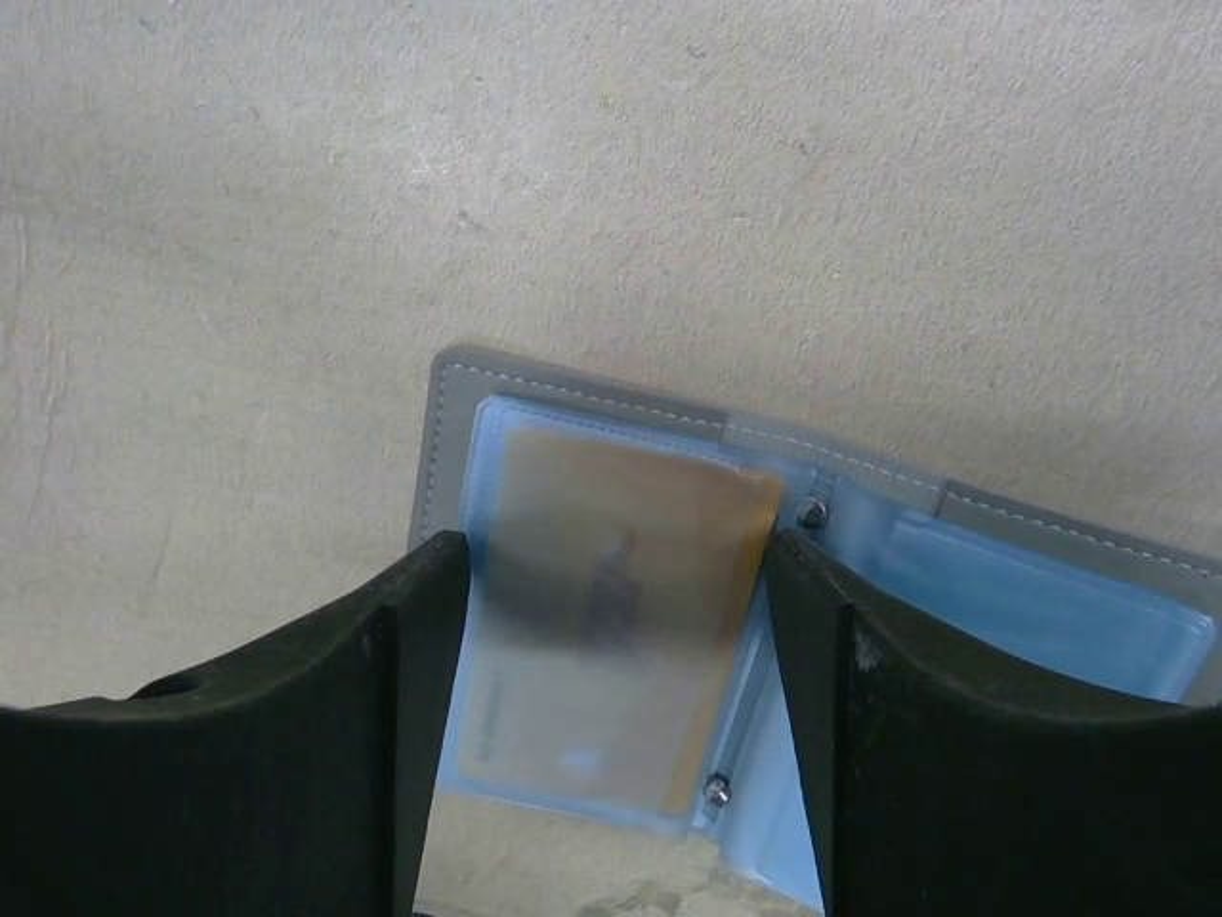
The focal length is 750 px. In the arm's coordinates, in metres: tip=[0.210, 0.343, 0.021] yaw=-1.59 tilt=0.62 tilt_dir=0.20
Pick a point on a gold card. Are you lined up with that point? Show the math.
Gold card: pixel (625, 549)
Going straight down, the gripper lands at: (619, 545)
Offset right in the image ~ 0.001 m
Offset up in the image ~ -0.001 m
Image right, in the arm's axes = (cos(yaw), sin(yaw)) = (cos(-1.59), sin(-1.59)) = (-0.019, -1.000)
Image up, in the arm's axes = (-sin(yaw), cos(yaw)) = (1.000, -0.019)
Move = offset right * image right + offset up * image up = 0.001 * (-0.019, -1.000) + (-0.001) * (1.000, -0.019) = (-0.001, -0.001) m
New position = tip + move = (0.210, 0.343) + (-0.001, -0.001) = (0.209, 0.342) m
Length of the move = sqrt((-0.001)**2 + (-0.001)**2) = 0.001 m
Lined up (within 0.02 m)? 0.001 < 0.02, so yes
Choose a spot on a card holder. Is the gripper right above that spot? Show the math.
Card holder: pixel (646, 721)
Going straight down, the gripper lands at: (619, 545)
Offset right in the image ~ 0.005 m
Offset up in the image ~ -0.044 m
Image right, in the arm's axes = (cos(yaw), sin(yaw)) = (cos(-1.59), sin(-1.59)) = (-0.019, -1.000)
Image up, in the arm's axes = (-sin(yaw), cos(yaw)) = (1.000, -0.019)
Move = offset right * image right + offset up * image up = 0.005 * (-0.019, -1.000) + (-0.044) * (1.000, -0.019) = (-0.044, -0.004) m
New position = tip + move = (0.210, 0.343) + (-0.044, -0.004) = (0.166, 0.339) m
Length of the move = sqrt((-0.044)**2 + (-0.004)**2) = 0.044 m
Lined up (within 0.02 m)? 0.044 >= 0.02, so no
